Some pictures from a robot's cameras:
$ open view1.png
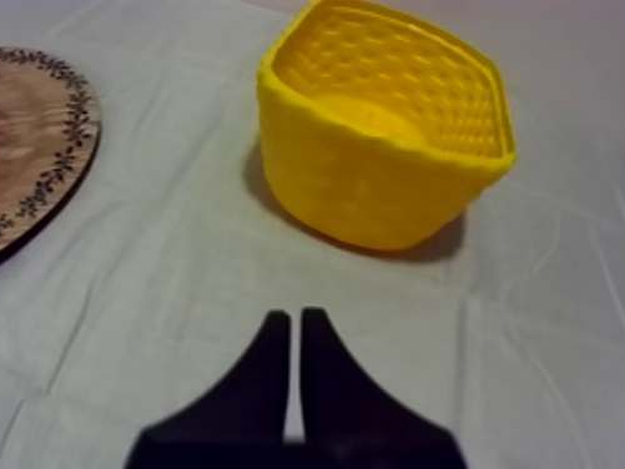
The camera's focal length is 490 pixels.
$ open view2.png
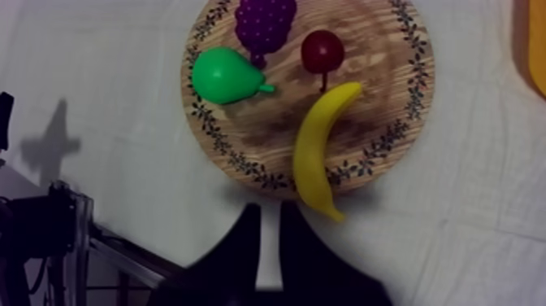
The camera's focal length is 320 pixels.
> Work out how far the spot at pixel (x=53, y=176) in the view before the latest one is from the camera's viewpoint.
It's 31.5 cm away.
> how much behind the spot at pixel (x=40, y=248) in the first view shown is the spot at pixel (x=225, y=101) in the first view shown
My estimate is 14.7 cm.
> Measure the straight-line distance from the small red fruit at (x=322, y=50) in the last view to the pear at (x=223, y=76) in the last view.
Approximately 10.7 cm.
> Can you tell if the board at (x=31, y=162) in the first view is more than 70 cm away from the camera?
Nope.
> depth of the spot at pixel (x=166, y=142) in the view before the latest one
About 38.1 cm from the camera.
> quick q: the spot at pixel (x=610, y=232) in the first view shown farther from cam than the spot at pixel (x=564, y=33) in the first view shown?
Nope.
